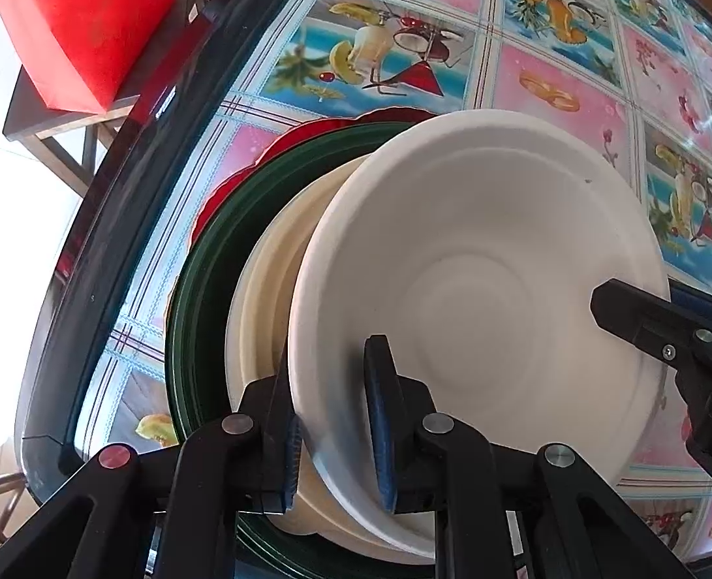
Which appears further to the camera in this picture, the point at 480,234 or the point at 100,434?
the point at 100,434

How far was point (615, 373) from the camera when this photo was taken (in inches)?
4.94

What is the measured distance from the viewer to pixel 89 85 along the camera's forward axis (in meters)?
0.409

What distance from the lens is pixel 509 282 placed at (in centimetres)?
14.6

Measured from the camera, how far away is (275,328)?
4.62 inches

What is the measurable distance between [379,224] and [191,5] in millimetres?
722

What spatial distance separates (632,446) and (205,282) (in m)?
0.157

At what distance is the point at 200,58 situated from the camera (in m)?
0.216

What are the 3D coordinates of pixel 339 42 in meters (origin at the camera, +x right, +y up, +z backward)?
(-0.009, 0.164, -0.233)

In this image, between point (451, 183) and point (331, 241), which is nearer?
point (331, 241)

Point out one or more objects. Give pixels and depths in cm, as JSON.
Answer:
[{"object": "white bowl", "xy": [476, 296], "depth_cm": 14.5}]

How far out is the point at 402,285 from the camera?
138 mm

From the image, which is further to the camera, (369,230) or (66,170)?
(66,170)

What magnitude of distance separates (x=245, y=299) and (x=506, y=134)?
93mm

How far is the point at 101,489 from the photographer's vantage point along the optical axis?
0.056m

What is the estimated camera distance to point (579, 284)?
0.449ft

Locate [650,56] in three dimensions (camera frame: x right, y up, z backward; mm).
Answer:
(321, 235, -288)

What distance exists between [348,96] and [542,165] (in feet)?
0.486
